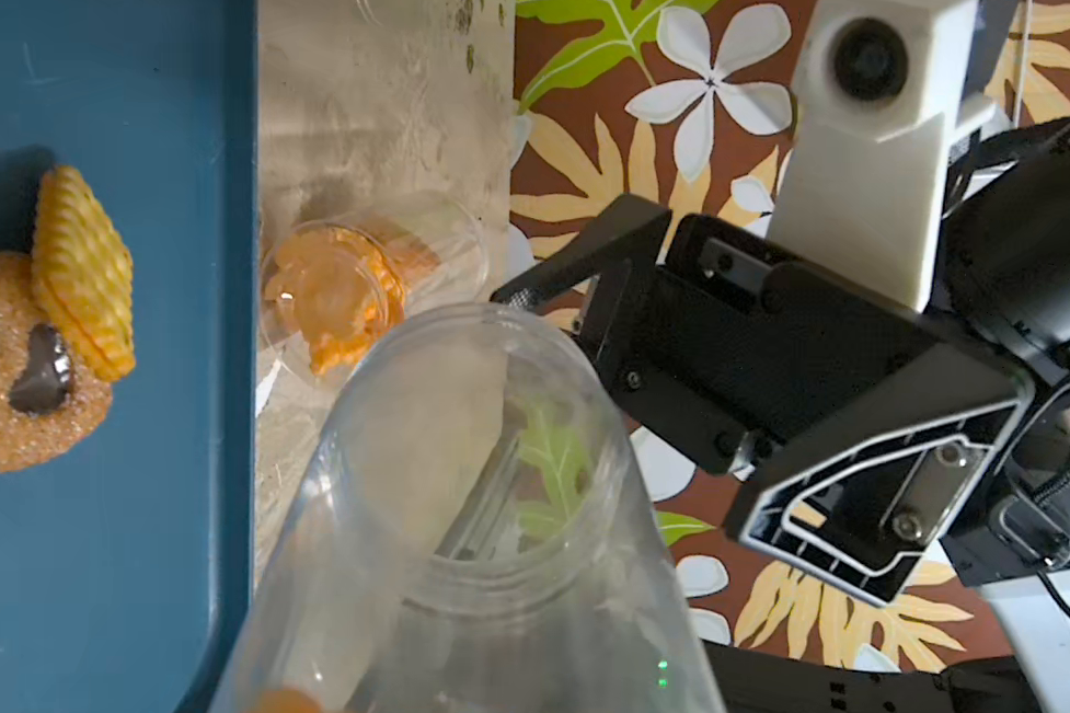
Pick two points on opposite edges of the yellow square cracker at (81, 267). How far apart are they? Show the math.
Real size ≈ 4.9 cm
Edge pixels: (78, 171), (85, 366)
Apparent size = √((85 - 78)² + (366 - 171)²) = 195 px
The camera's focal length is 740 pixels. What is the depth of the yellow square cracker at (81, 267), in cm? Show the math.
Depth = focal length × real size / apparent size = 740 × 4.9 / 195 = 18.6 cm
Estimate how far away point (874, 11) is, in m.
0.178
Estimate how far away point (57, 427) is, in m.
0.184
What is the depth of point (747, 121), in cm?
67.8
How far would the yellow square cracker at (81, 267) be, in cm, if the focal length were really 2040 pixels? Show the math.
Depth = focal length × real size / apparent size = 2040 × 4.9 / 195 = 51.3 cm
